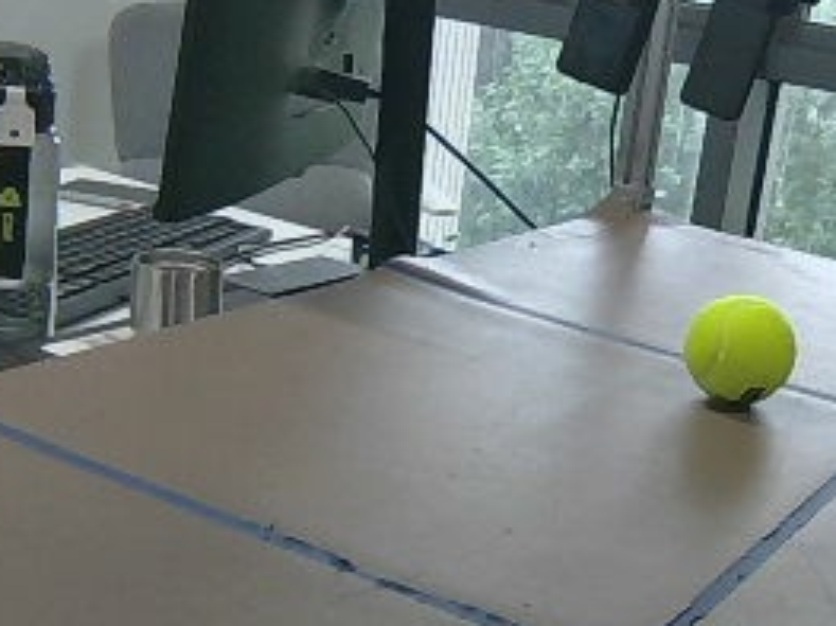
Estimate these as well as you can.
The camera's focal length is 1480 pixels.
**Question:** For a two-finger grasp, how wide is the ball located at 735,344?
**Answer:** My estimate is 6.7 centimetres.

